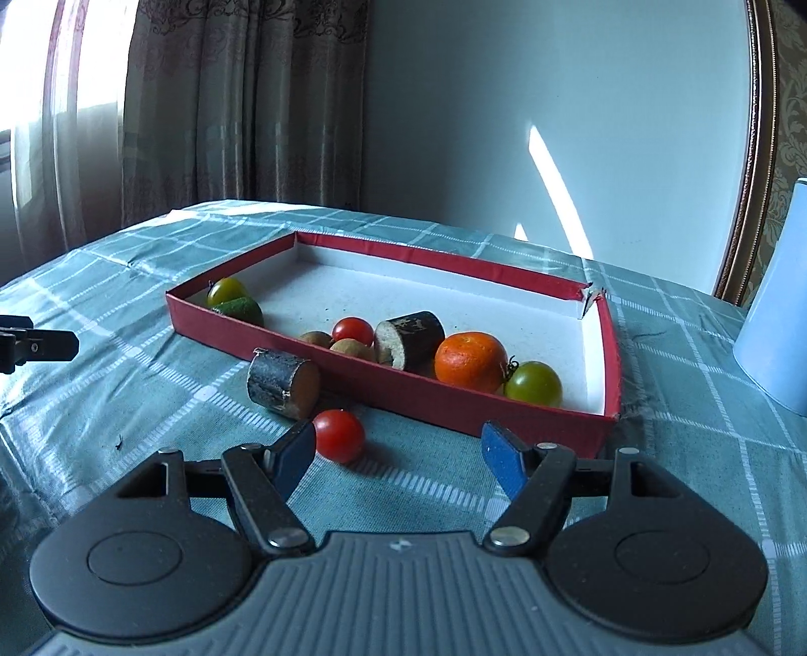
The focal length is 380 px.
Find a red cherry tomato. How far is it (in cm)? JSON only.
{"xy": [340, 433], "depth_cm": 17.0}
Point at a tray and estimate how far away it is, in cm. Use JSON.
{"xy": [306, 281], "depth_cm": 35.5}
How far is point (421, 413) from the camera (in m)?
0.200
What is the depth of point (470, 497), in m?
0.165
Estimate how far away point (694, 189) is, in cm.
67.0
